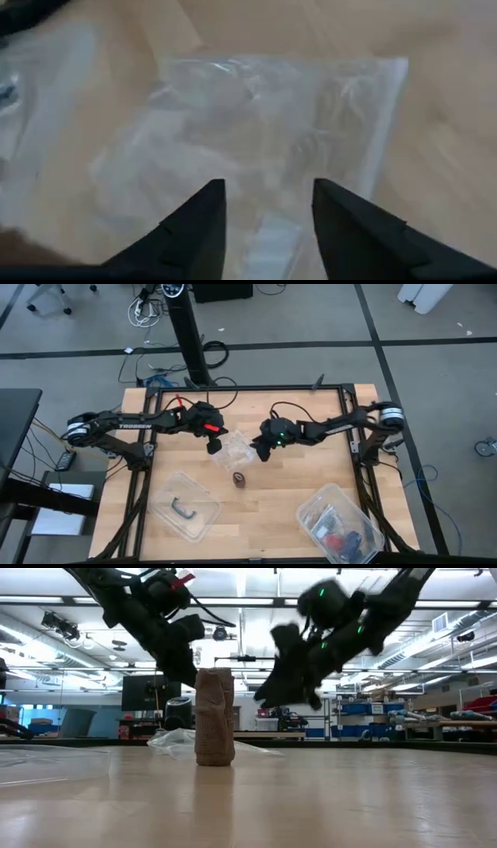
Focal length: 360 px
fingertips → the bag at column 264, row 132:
114 mm
